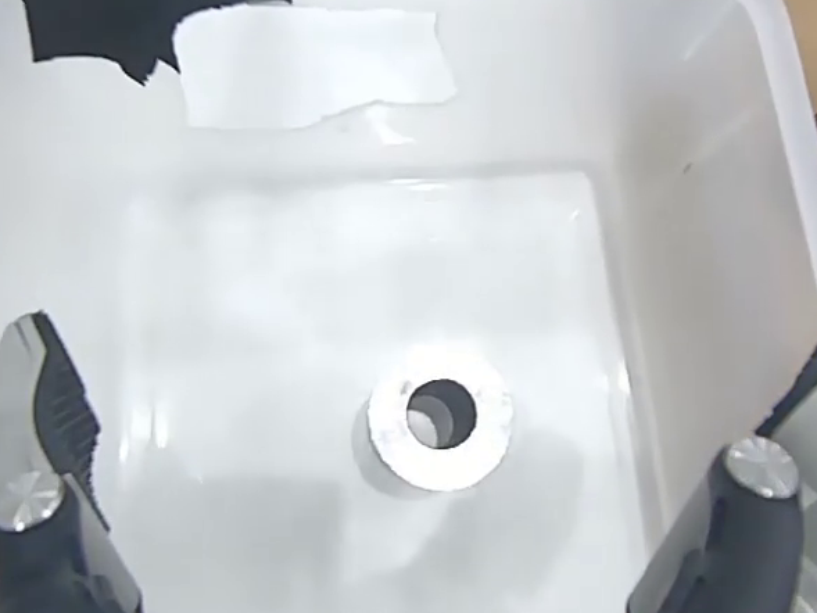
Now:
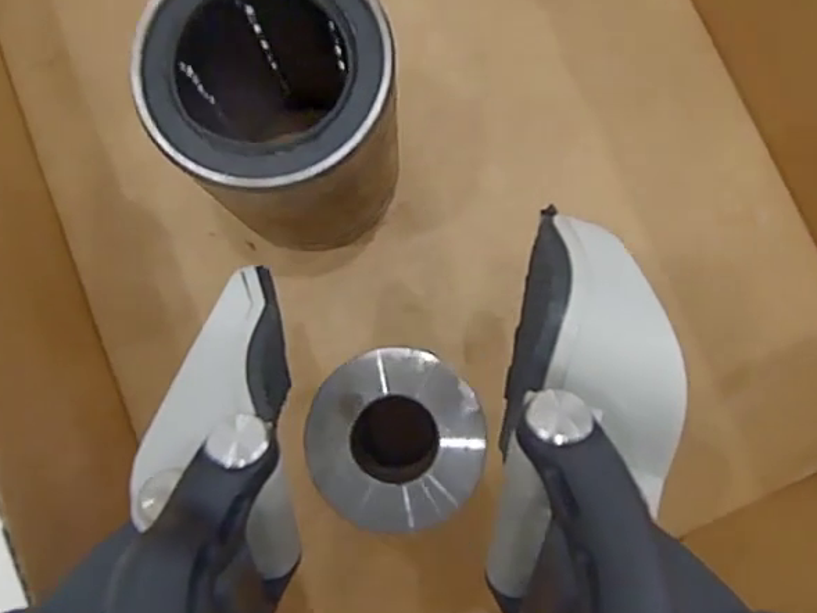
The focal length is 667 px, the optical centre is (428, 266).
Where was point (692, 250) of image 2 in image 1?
out of view
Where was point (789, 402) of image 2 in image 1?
out of view
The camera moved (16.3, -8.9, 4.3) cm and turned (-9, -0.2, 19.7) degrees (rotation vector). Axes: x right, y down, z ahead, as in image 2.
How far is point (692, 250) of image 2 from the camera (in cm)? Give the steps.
Match in image 1: out of view, so can't triangulate
Depth by eye ≈ 18.9 cm
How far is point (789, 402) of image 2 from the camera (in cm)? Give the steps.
Match in image 1: out of view, so can't triangulate
Depth by eye ≈ 18.3 cm
